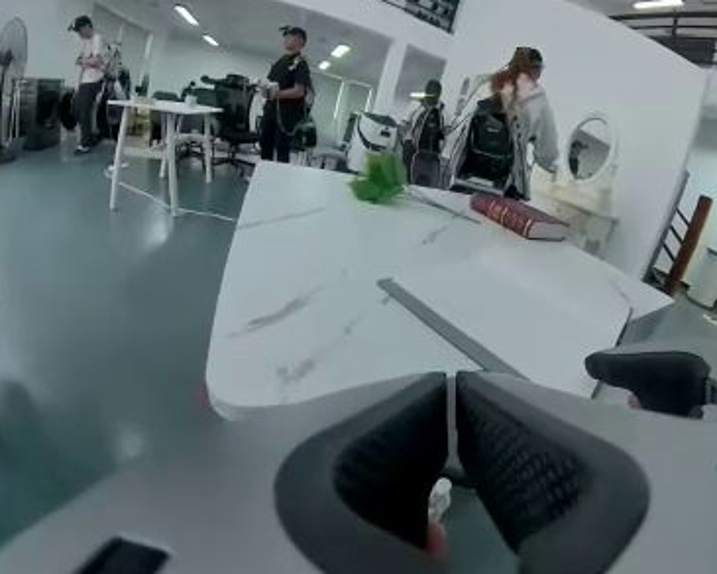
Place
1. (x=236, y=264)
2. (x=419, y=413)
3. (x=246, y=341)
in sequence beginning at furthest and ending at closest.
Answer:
1. (x=236, y=264)
2. (x=246, y=341)
3. (x=419, y=413)

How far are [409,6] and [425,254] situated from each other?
17.027 ft

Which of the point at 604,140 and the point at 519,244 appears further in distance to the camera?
the point at 604,140

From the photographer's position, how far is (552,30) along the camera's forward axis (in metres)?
1.884

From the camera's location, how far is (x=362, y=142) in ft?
11.749

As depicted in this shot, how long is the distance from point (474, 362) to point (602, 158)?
274.6 centimetres

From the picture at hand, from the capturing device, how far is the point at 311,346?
0.208 meters

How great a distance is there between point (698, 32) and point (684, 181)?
297.6 cm

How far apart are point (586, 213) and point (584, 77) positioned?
4.732 ft

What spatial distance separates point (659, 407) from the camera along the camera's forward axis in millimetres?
131

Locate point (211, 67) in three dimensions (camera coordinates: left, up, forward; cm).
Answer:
(293.4, 370.8, 451.5)

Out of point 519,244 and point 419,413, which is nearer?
point 419,413

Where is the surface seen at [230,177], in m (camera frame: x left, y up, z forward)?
(1.453, 1.134, 3.193)

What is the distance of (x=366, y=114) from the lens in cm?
345.3

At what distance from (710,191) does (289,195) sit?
17.264 feet

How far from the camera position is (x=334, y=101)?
5.213 meters

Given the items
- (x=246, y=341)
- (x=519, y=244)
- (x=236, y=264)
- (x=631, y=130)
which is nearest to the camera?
(x=246, y=341)

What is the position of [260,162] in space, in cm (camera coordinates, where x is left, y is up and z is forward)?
(24.5, 28.4, 68.4)

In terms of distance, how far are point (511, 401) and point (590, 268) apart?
0.552m

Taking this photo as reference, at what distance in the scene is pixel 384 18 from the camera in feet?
10.751

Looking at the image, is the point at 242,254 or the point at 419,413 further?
the point at 242,254

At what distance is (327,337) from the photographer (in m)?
0.220

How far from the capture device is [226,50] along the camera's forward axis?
4.422 metres
